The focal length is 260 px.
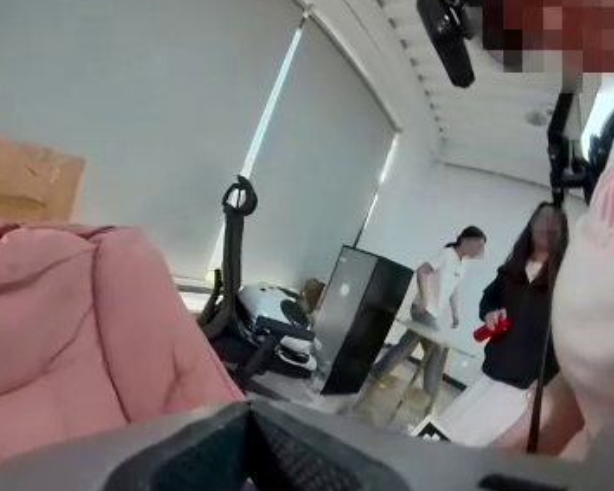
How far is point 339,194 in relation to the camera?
2.378 m

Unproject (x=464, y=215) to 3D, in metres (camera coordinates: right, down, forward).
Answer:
(1.993, -0.406, 3.253)

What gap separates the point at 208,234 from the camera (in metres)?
1.462

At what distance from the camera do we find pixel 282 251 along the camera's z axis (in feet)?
6.599

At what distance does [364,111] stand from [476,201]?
1934 millimetres

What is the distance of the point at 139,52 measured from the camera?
904 mm

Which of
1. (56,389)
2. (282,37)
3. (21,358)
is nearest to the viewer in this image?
(21,358)

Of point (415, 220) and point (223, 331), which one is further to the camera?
point (415, 220)

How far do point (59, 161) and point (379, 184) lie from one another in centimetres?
280.5

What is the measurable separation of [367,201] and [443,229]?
4.154 ft

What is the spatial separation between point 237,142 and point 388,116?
1.898 meters

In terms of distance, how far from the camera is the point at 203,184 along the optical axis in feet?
4.446

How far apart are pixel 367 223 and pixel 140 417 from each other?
282.8 cm

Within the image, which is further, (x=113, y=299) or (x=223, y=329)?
(x=223, y=329)

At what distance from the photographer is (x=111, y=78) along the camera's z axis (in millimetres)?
848

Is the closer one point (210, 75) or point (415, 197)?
point (210, 75)

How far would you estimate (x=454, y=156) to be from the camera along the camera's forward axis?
3.379 m

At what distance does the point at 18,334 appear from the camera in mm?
182

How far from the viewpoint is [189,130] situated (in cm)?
120.8

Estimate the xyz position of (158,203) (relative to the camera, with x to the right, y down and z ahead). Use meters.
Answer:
(-0.733, -0.232, 1.179)

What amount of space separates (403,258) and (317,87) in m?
2.427

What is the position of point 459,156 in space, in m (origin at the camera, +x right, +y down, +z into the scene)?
(2.014, -1.175, 3.338)

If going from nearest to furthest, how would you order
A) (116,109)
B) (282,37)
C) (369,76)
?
1. (116,109)
2. (282,37)
3. (369,76)
